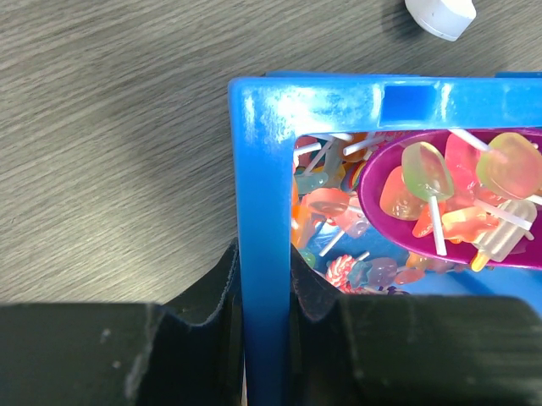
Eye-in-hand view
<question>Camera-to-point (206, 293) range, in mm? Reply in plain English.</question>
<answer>Point (206, 293) sits about 83 millimetres away.</answer>
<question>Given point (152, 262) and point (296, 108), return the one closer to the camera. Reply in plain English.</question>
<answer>Point (296, 108) is in front.</answer>
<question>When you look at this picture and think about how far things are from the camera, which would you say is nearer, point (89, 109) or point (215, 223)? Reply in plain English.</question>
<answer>Point (89, 109) is in front.</answer>
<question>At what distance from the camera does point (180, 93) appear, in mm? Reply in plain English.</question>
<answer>Its depth is about 158 millimetres.</answer>
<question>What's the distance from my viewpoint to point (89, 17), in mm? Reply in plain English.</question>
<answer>The depth is 135 millimetres.</answer>
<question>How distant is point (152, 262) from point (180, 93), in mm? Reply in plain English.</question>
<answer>About 92 millimetres.</answer>
